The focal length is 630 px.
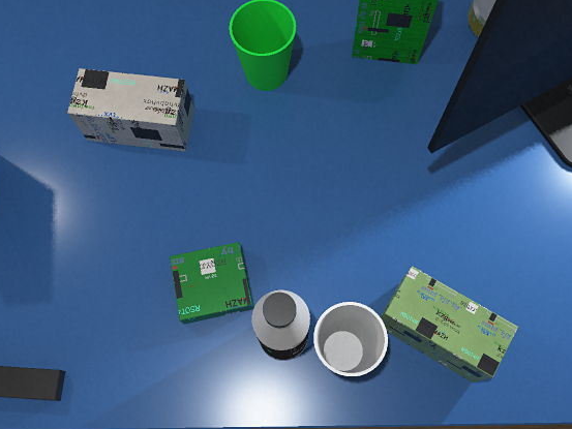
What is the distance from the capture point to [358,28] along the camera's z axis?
0.778 m

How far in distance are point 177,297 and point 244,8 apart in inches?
13.72

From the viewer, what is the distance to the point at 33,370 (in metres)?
0.699

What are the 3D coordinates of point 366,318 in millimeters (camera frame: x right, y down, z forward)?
(83, 107, 647)

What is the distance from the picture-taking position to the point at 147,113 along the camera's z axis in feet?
2.409

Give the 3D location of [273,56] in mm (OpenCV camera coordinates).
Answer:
(-14, -184, 734)

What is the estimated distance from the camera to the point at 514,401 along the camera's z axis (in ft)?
2.291

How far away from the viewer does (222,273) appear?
2.368 feet

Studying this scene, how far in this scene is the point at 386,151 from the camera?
0.797 metres

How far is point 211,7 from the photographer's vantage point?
0.869m

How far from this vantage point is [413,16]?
741 millimetres
